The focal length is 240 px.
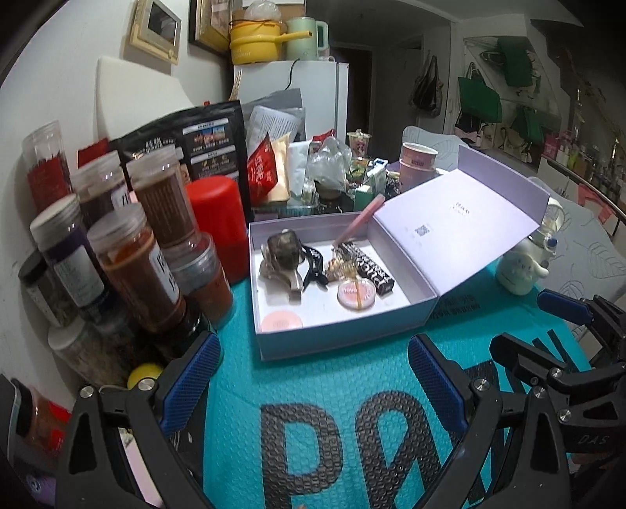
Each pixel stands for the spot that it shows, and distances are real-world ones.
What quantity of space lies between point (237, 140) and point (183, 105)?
0.915 ft

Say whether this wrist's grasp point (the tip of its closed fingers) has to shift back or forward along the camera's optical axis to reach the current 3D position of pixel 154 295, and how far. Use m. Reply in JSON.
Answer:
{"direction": "forward", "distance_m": 0.050}

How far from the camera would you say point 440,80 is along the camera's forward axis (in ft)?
4.738

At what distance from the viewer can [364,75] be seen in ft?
9.307

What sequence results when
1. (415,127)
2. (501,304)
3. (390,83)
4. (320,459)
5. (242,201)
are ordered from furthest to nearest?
(390,83) > (415,127) > (242,201) > (501,304) > (320,459)

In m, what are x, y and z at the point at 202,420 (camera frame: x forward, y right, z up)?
(0.201, -0.118, -0.169)

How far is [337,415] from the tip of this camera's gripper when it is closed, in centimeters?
15.1

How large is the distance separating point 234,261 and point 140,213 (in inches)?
7.61

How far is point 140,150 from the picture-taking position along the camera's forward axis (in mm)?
268

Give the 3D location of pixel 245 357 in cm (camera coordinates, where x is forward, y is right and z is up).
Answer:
(26.9, -7.9, -11.2)

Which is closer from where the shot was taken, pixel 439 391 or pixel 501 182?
pixel 439 391

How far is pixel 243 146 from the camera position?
38.8 centimetres

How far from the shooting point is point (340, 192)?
0.636 m

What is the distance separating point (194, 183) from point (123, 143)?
14.4 centimetres

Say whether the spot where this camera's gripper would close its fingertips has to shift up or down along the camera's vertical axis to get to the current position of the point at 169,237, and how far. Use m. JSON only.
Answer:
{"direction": "up", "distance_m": 0.065}

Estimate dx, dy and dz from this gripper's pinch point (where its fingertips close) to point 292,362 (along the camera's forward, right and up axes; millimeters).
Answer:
(135, -21, -79)

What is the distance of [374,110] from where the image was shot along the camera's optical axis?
3.103 metres

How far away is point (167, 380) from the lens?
71mm

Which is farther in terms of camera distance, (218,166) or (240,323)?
(218,166)

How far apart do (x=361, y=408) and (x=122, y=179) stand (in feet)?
1.117

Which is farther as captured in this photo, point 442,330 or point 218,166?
point 218,166

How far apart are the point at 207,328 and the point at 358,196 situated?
41.6cm

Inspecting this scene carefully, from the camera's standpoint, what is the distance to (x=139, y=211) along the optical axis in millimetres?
155

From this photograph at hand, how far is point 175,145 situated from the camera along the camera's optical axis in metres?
0.307

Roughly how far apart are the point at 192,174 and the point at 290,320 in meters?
0.280

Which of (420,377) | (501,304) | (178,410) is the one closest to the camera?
(178,410)

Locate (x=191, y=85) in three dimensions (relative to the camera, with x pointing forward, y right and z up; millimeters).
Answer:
(533, -383, 573)
